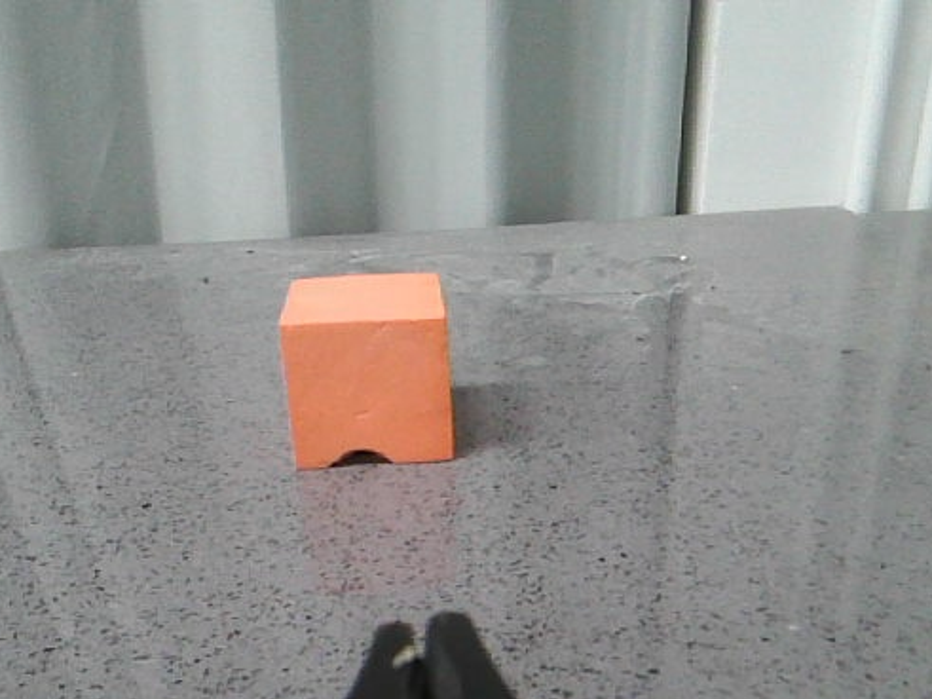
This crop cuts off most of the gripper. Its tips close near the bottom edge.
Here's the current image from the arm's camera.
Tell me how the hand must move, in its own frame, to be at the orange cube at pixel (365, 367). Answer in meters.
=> left by 0.025, then down by 0.028, then forward by 0.237
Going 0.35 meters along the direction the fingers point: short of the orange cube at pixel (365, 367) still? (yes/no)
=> No
